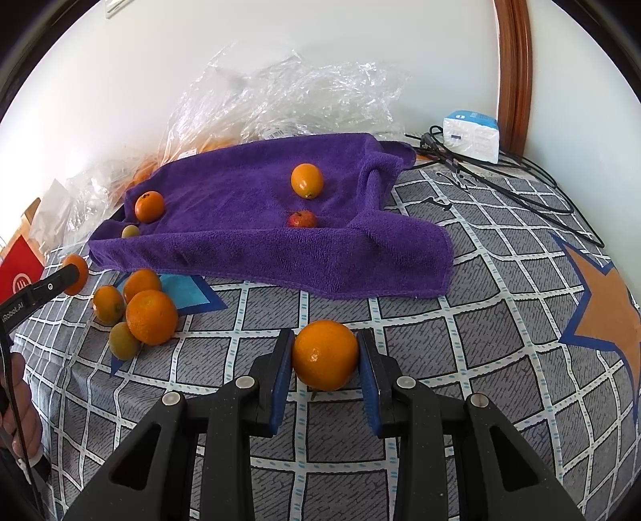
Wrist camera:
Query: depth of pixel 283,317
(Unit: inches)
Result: 5.8 in, roughly.
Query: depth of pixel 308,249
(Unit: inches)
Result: 5.7 in, roughly.
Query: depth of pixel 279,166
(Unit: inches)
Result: 11.6 in, roughly.
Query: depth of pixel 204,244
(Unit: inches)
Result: 6.2 in, roughly.
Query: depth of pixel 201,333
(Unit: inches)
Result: 5.7 in, roughly.
